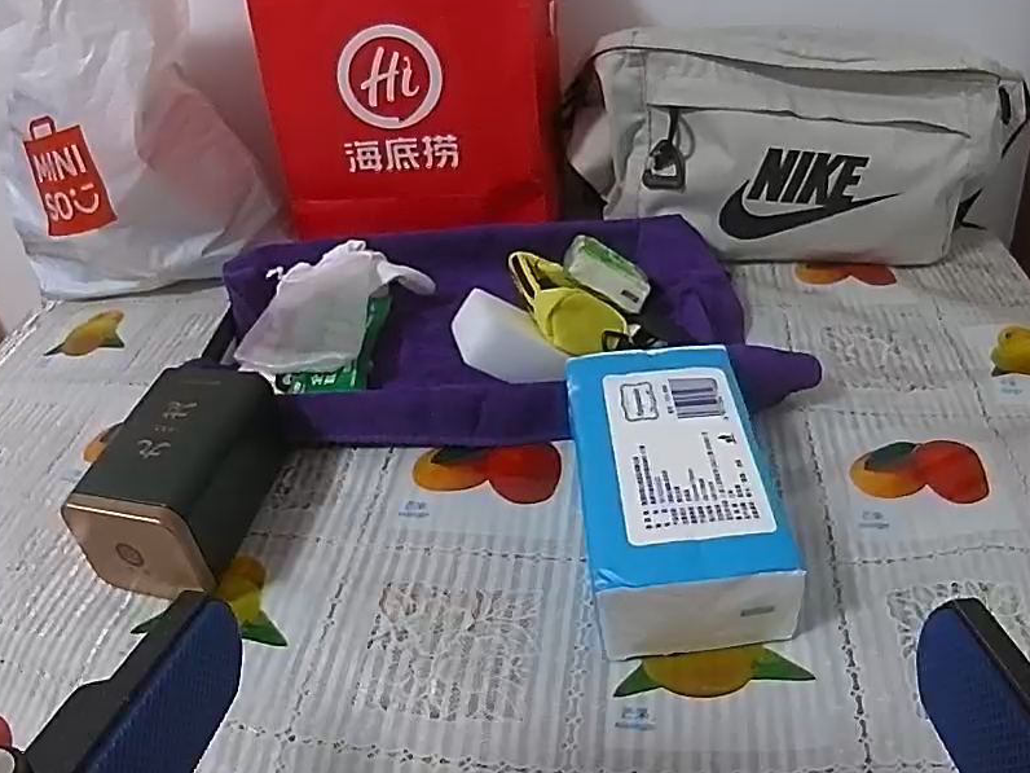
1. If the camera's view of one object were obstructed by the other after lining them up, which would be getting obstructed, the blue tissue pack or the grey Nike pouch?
The grey Nike pouch
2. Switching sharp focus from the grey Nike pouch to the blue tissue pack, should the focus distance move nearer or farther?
Nearer
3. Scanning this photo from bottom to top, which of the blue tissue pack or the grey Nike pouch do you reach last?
The grey Nike pouch
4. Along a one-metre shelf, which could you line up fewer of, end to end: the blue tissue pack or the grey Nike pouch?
The grey Nike pouch
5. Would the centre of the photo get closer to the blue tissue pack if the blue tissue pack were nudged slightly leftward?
Yes
